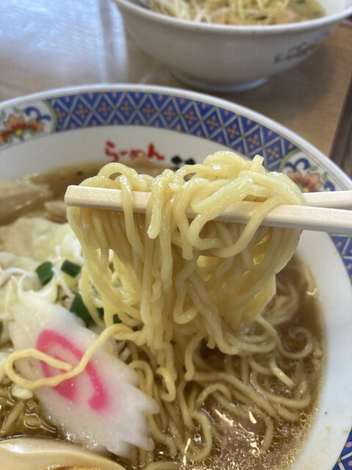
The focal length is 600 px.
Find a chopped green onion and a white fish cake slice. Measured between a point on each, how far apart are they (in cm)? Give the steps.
Chopped green onion: at (80, 308), depth ~ 21.4 cm
White fish cake slice: at (89, 392), depth ~ 19.9 cm
Gap in the image plane ~ 2.6 cm
Depth gap = 21.4 - 19.9 = 1.5 cm
Distance = sqrt(gap in the image plane**2 + depth gap**2) = sqrt(2.6**2 + 1.5**2) = 3.0 cm
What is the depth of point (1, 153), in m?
0.24
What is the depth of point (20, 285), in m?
0.22
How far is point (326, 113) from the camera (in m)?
0.28
